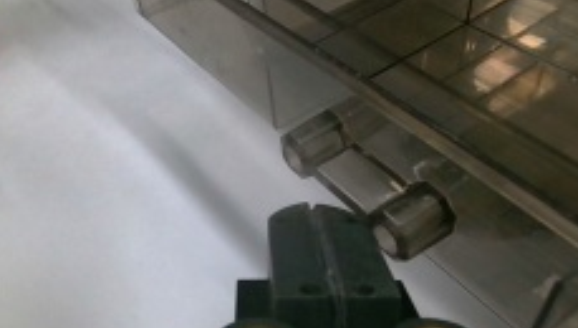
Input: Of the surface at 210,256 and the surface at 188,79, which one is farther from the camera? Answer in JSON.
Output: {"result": "surface at 188,79"}
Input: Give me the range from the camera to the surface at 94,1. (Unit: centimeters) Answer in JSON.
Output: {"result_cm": 27.6}
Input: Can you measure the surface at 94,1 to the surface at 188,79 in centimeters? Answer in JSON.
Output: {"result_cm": 9.3}
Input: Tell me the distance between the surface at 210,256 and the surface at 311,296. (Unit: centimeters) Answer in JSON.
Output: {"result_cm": 8.7}
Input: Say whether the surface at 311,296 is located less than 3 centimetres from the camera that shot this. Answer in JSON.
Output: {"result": false}
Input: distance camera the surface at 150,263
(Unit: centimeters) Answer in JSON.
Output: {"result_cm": 15.7}
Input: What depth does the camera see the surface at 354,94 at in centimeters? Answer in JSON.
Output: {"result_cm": 9.3}
